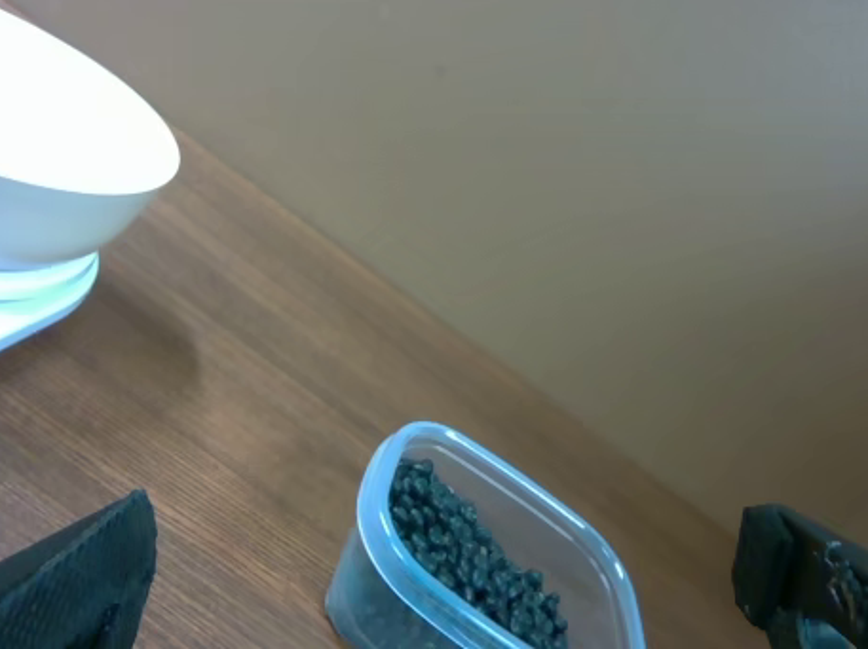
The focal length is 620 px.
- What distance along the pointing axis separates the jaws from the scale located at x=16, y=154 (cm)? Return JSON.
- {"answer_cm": 26.8}
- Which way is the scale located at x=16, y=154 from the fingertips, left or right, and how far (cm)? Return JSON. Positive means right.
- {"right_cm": -24.5}
